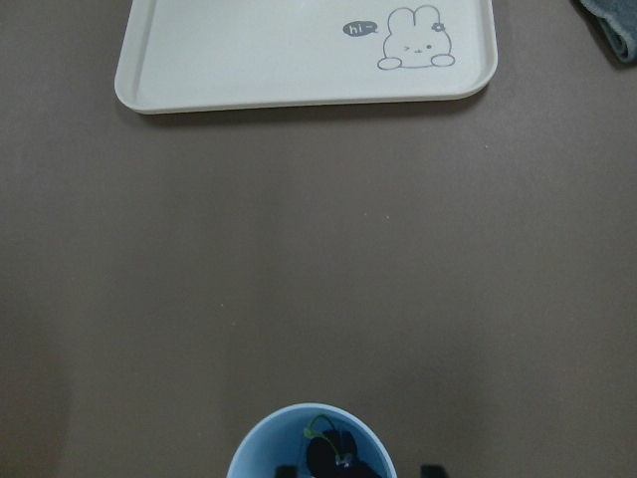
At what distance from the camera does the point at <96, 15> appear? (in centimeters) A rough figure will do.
around 43 cm
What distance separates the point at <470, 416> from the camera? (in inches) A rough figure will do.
around 11 in
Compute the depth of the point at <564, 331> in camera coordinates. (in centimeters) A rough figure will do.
around 28 cm
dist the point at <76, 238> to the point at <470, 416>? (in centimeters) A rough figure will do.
around 31 cm
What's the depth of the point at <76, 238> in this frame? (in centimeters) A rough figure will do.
around 35 cm
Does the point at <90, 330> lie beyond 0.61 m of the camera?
no
